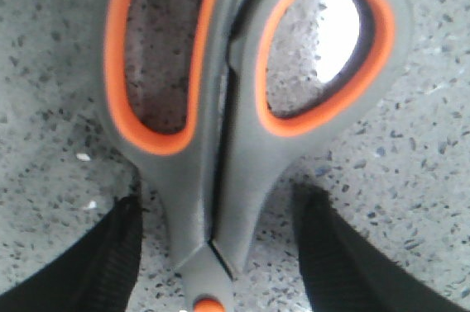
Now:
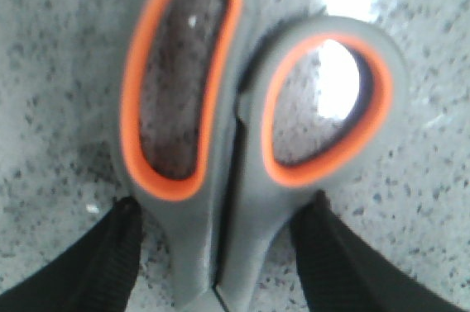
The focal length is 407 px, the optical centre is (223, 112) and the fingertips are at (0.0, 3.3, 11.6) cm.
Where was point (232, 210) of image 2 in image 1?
[226, 163]
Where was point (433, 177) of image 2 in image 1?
[440, 130]
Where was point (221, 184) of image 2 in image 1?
[213, 136]
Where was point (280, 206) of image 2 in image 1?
[277, 158]
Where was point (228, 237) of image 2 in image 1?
[223, 190]
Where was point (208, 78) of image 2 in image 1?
[198, 22]
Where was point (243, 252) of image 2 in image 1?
[238, 205]
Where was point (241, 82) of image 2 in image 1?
[233, 26]
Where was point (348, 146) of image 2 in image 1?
[353, 94]
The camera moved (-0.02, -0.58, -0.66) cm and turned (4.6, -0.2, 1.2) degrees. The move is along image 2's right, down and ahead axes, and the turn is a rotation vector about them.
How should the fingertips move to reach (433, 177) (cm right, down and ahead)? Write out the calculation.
Match in image 1: (440, 130)
Lens distortion: small, but the point shifts too little to triangulate reliably
Depth by eye ≈ 12.2 cm
Right of the camera = (x - centre x) * depth / focal length = (433 - 223) * 12.2 / 407 = 6.3 cm
Down from the camera = (y - centre y) * depth / focal length = (177 - 112) * 12.2 / 407 = 1.9 cm
From the fingertips = (right, down, depth) - fingertips = (6.3, 1.9, 12.2) - (0.0, 3.3, 11.6) = (6.3, -1.4, 0.6) cm
If I closed now, would that point be between the fingertips? no
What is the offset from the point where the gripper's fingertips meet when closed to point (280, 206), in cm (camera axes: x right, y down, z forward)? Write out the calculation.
Match in image 1: (277, 158)
Lens distortion: small
With the camera's turn undone = (277, 158) rotated by (-4.6, 0.2, -1.2) degrees = (280, 190)
Shift in y = 190 - 206 = -16 px
Pixels from centre = 190 - 112 = 78 px
Depth = (focal length * move down - pixels from centre * move ahead) / shift = (407 * (-0.58) - 78 * (-0.66)) / (-16) = (-236.06 - (-51.48)) / (-16) = -184.58 / (-16) = 11.5 cm
Right of the camera = (x - centre x) * depth / focal length = (280 - 223) * 11.5 / 407 = 1.6 cm
Down from the camera = (y - centre y) * depth / focal length = (206 - 112) * 11.5 / 407 = 2.7 cm
From the fingertips = (right, down, depth) - fingertips = (1.6, 2.7, 11.5) - (0.0, 3.3, 11.6) = (1.6, -0.6, -0.1) cm
If I closed now, would that point be between the fingertips? yes
